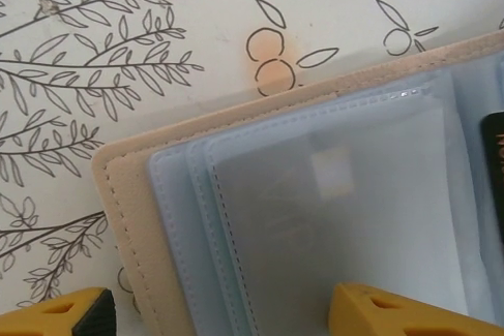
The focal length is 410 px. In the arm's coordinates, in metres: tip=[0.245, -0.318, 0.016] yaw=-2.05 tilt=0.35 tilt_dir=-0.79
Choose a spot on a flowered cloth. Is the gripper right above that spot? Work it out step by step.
Flowered cloth: at (10, 30)
Going straight down, the gripper lands at: (219, 299)
Offset right in the image ≈ -0.045 m
Offset up in the image ≈ 0.063 m
Image right, in the arm's axes = (cos(yaw), sin(yaw)) = (cos(-2.05), sin(-2.05)) = (-0.461, -0.887)
Image up, in the arm's axes = (-sin(yaw), cos(yaw)) = (0.887, -0.461)
Move = offset right * image right + offset up * image up = -0.045 * (-0.461, -0.887) + 0.063 * (0.887, -0.461) = (0.077, 0.011) m
Goal = tip + move = (0.245, -0.318) + (0.077, 0.011) = (0.322, -0.307) m
Distance to move = sqrt(0.077^2 + 0.011^2) = 0.078 m
Lined up (within 0.02 m)? 0.078 >= 0.02, so no
